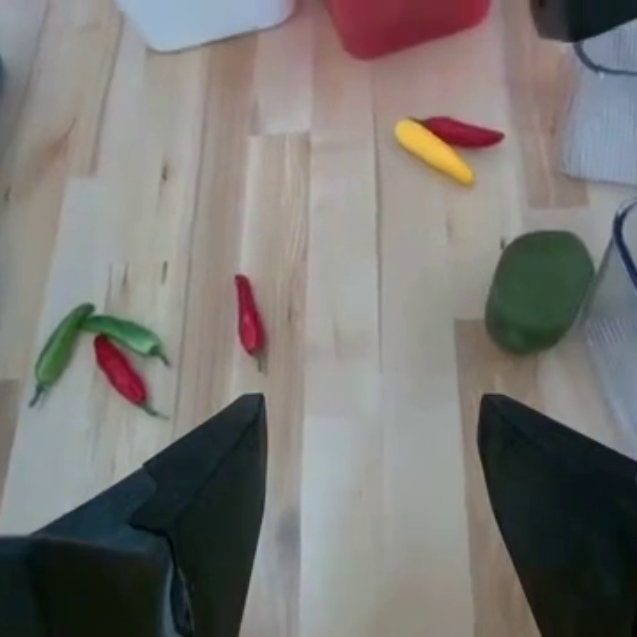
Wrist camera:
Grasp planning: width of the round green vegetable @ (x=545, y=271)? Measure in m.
about 0.045 metres
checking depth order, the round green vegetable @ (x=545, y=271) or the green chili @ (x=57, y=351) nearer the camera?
the round green vegetable
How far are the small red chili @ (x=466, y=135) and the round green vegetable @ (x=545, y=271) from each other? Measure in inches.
about 4.9 inches
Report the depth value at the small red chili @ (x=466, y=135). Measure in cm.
about 37.5 centimetres
